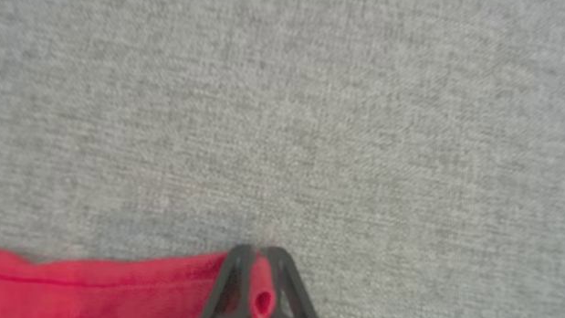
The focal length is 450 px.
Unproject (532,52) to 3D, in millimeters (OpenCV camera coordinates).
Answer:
(58, -24, 114)

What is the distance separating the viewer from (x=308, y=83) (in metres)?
0.101

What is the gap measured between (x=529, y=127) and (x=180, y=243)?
8.3cm

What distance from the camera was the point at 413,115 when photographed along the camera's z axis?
10.4 centimetres

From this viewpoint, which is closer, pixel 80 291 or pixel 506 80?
pixel 80 291

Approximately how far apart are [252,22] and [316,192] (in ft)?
0.131

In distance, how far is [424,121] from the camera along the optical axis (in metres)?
0.104

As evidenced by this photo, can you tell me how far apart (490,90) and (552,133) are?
0.69 inches

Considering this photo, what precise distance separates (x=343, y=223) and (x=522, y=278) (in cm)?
4.2

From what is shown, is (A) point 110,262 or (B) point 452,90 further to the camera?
(B) point 452,90

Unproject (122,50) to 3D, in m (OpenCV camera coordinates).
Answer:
(-0.034, -0.023, 0.096)

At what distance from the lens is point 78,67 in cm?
9.3

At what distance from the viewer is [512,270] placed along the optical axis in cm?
10.0

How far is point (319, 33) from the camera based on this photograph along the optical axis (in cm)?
10.5

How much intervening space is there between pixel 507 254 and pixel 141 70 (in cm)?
8.8

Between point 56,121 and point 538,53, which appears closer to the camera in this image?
point 56,121

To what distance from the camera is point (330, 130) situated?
0.327 ft

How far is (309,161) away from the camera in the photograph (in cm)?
9.7

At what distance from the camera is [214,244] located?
89 mm

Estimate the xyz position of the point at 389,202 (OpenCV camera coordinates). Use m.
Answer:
(0.023, 0.010, 0.098)

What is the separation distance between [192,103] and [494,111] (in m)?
0.068
